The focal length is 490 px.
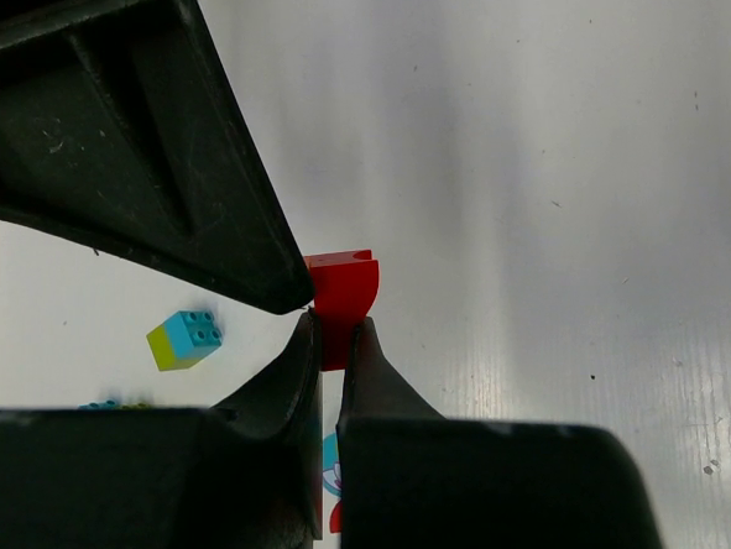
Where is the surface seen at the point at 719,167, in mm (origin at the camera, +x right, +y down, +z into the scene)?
(191, -58, 259)

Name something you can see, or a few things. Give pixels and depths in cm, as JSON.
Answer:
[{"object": "small glossy red brick", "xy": [344, 288], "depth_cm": 13.5}]

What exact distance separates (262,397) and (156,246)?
52mm

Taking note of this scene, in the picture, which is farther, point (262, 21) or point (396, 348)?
point (262, 21)

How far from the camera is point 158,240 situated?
0.376 feet

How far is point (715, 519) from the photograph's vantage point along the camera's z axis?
0.811 ft

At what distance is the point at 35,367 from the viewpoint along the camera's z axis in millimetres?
466

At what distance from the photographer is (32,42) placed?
89 millimetres

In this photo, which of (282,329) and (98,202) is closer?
(98,202)

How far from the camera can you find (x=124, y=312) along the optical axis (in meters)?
0.425

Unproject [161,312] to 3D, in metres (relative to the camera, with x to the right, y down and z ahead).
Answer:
(-0.173, 0.032, 0.407)

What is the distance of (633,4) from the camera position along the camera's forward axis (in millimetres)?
282

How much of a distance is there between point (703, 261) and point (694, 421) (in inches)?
3.32

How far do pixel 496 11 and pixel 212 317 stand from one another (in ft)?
0.986

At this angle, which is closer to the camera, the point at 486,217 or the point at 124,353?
the point at 486,217

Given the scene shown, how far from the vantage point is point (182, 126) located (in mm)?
109

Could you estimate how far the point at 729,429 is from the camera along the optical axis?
24.8 cm

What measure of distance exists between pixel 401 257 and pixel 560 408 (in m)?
0.134
